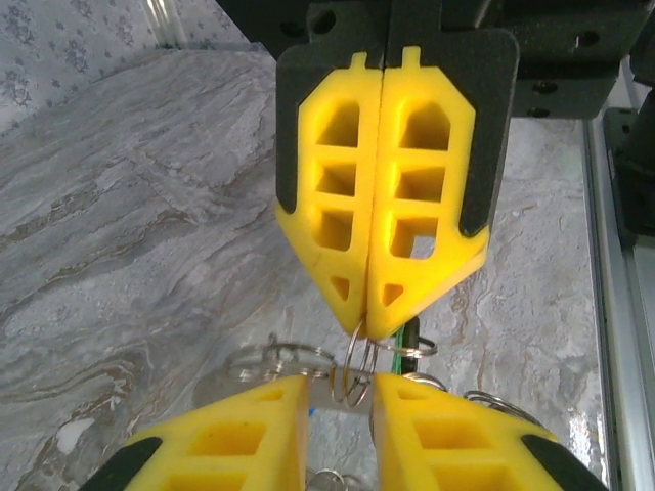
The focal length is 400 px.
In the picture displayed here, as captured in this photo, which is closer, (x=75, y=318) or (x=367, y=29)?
(x=367, y=29)

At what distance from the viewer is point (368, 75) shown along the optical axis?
84mm

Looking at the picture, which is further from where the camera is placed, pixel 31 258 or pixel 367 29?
pixel 31 258

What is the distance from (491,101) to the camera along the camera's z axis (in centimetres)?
7.6

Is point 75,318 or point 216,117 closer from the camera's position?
point 75,318

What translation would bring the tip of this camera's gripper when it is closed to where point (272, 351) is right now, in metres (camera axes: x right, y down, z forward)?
(-0.041, 0.035, 0.174)

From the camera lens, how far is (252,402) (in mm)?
76

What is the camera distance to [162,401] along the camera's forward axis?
0.822ft

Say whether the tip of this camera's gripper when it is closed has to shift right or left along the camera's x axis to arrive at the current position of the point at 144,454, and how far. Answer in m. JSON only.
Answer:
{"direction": "left", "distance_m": 0.030}

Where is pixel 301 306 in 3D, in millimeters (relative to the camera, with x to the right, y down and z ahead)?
(-22, 43, 291)

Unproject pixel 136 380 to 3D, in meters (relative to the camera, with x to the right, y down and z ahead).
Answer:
(-0.129, 0.088, 0.263)

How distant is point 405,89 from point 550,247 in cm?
27.2

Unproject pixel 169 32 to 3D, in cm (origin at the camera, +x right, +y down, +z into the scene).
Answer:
(-32.1, -42.2, 78.3)

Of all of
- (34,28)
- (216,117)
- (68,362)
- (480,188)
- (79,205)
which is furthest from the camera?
(34,28)

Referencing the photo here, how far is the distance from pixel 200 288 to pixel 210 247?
0.150 ft

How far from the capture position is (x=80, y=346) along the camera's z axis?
0.286 metres

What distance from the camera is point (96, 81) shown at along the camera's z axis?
64.9cm

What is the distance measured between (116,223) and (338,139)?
1.153 feet

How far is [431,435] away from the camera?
7.2 centimetres

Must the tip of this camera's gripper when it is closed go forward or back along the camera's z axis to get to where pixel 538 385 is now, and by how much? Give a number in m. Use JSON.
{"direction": "forward", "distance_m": 0.141}

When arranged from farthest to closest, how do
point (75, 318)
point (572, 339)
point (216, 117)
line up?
point (216, 117) > point (75, 318) > point (572, 339)

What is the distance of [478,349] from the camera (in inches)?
9.96

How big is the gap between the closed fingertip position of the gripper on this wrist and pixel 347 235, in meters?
0.041

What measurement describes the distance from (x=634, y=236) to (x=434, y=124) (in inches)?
11.73

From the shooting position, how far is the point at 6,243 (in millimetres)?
376

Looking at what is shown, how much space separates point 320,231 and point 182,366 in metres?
0.211

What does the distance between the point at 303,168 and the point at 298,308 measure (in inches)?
8.14
